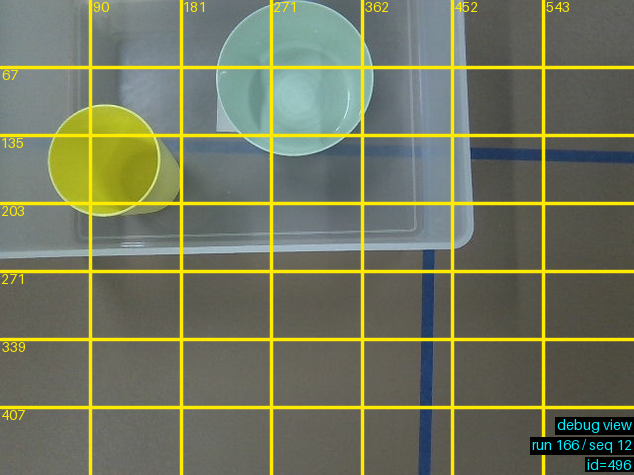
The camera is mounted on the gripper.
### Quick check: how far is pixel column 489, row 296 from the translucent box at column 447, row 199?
108 millimeters

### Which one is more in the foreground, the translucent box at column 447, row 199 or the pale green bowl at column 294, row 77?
the translucent box

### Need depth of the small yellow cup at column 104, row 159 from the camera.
361 millimeters

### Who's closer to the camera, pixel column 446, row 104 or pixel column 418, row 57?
pixel column 446, row 104

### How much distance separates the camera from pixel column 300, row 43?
390 millimeters

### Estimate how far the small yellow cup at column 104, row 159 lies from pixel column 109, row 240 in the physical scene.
71 millimeters

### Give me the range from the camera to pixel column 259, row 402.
384 millimeters

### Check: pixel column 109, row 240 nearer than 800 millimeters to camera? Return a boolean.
true

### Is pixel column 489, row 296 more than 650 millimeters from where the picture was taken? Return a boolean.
false

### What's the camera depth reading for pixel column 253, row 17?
352 millimeters

